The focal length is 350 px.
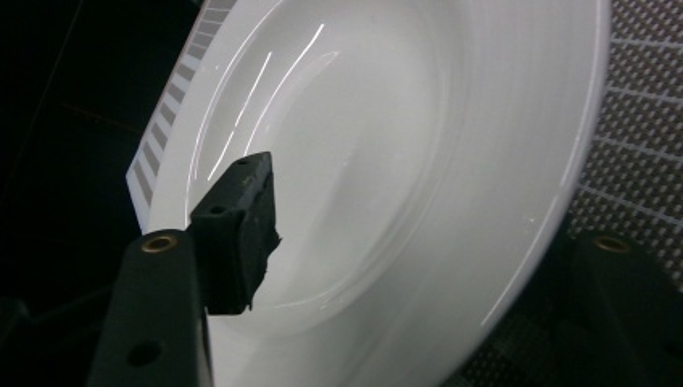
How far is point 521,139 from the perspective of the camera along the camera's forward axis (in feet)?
0.229

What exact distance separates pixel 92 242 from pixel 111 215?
11.6 cm

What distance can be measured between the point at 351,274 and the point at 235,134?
0.114m

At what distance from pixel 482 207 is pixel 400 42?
0.083 metres

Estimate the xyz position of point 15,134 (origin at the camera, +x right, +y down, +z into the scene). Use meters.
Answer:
(-0.996, -0.181, 1.059)

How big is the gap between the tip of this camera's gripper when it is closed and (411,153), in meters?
0.022

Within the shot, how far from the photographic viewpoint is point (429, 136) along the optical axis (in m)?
0.112

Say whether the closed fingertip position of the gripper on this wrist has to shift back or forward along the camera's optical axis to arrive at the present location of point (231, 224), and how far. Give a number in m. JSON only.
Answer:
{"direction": "back", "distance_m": 0.031}

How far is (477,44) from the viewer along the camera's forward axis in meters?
0.086

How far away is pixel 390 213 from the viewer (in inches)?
4.55

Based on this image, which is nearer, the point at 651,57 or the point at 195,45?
the point at 651,57

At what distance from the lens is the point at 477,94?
8.3cm

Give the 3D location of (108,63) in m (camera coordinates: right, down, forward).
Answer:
(-0.922, -0.515, 1.371)

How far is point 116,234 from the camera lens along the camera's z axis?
1289 millimetres

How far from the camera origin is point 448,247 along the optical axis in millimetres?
76

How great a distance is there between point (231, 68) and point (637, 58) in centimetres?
17.4

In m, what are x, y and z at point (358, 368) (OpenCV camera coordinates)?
(0.004, 0.041, 0.082)

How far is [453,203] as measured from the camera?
79mm

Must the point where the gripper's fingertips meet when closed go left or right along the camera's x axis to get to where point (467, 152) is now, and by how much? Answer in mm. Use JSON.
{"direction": "right", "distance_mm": 24}

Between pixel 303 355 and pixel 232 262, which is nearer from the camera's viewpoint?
pixel 232 262

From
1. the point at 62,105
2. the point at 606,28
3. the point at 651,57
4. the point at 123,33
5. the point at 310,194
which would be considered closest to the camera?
the point at 606,28

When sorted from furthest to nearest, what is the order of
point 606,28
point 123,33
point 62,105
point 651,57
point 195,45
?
point 123,33
point 62,105
point 195,45
point 651,57
point 606,28

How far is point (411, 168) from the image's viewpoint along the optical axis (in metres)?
0.115

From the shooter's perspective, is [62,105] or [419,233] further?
[62,105]

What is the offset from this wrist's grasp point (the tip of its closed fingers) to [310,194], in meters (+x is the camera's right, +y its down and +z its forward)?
(-0.018, 0.005, 0.042)

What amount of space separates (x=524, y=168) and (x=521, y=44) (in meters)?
0.029

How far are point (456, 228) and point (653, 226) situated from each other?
0.136ft
